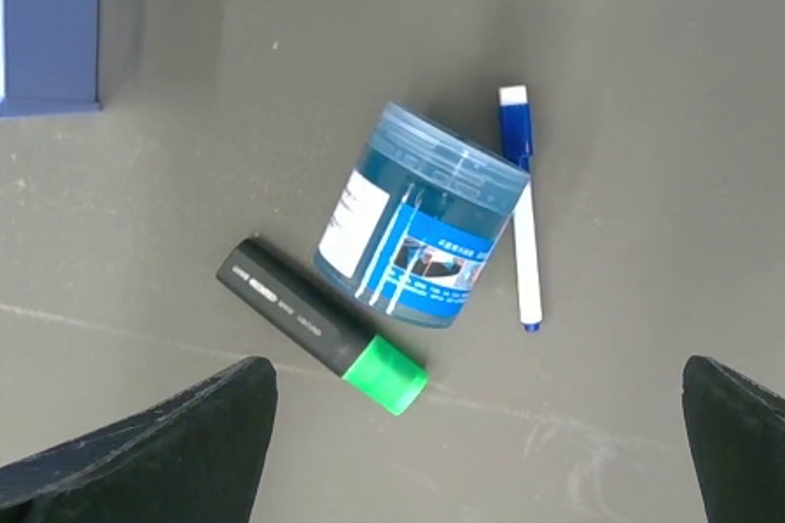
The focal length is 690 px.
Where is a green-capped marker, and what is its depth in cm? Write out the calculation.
Pixel: (329, 333)
Edges: (231, 254), (413, 398)
Span in the image = sqrt((413 - 231)^2 + (398 - 254)^2) = 232 px
Physical span ≈ 10.5 cm
Depth = focal length * physical span / span in the image = 690 * 10.5 / 232 = 31.2 cm
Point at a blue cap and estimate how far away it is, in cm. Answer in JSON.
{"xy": [513, 97], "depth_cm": 29.5}
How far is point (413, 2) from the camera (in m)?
0.292
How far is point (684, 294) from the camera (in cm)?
33.2
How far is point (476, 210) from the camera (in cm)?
25.7
